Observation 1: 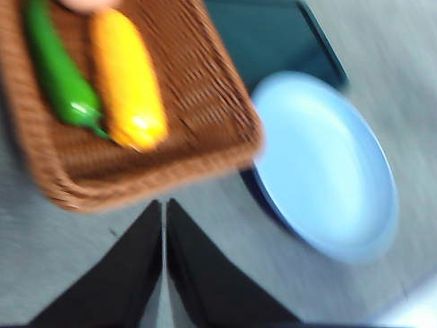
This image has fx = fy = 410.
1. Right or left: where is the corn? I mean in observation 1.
left
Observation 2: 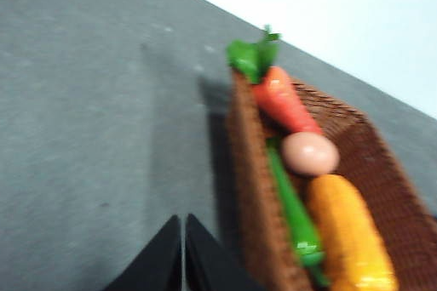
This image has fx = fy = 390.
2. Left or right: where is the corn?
right
